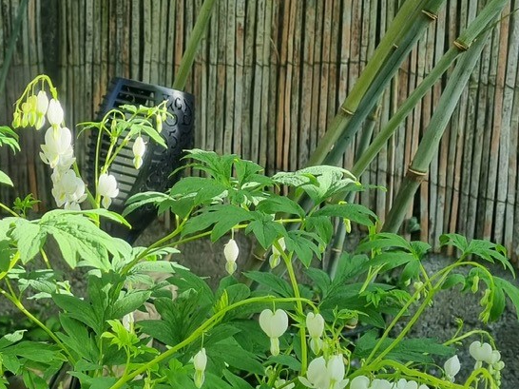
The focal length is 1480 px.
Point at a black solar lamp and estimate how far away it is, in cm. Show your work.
Position in the image: (154, 153)
Opposite edges: (126, 236), (157, 86)
Span in pixels = sqrt((157 - 126)^2 + (236 - 86)^2) = 153 px
Actual span ≈ 16.5 cm
Distance = focal length * actual span / span in pixels = 1480 * 16.5 / 153 = 159.6 cm
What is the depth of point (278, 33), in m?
1.850
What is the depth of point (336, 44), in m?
1.808
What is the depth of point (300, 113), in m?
1.858
